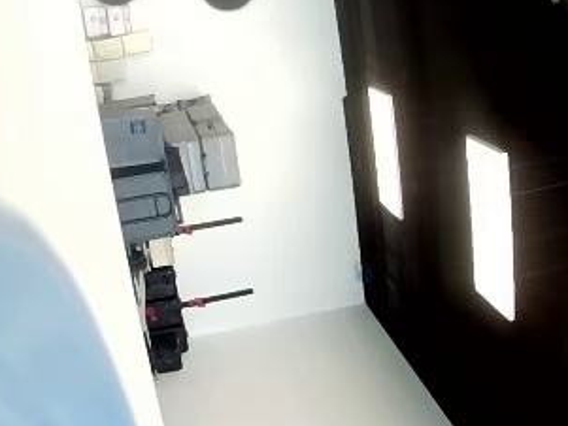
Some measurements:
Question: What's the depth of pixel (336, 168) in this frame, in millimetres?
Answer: 3706 mm

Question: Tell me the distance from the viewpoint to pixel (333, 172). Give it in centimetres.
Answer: 370.7 cm

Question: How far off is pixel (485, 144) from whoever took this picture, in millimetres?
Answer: 2899 mm

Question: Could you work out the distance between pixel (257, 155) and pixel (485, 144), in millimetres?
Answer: 1102 mm

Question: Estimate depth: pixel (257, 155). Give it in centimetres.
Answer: 356.2 cm

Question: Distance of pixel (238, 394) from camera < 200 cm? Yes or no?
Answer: no

